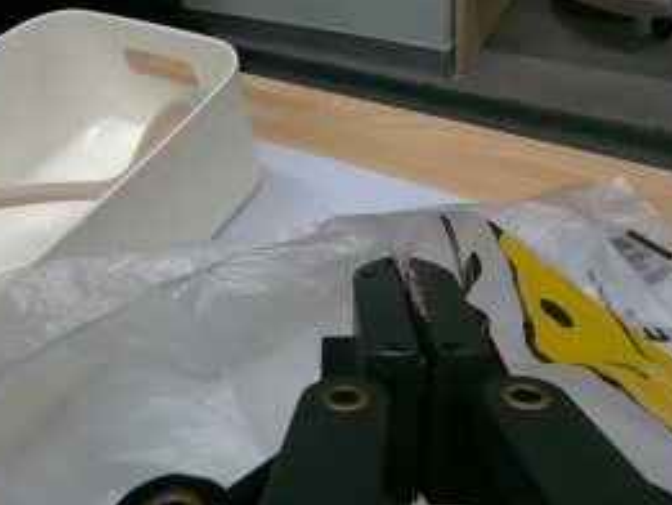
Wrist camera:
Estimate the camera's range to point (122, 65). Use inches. Close to 16.2 inches.
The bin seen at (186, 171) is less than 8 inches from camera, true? No.
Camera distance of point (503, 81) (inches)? Maybe 57.7 inches.
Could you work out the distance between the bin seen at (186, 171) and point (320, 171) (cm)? roughly 11.2 centimeters
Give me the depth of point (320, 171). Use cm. Around 39.5 centimeters.
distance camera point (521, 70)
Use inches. The camera is 58.2 inches from point (521, 70).
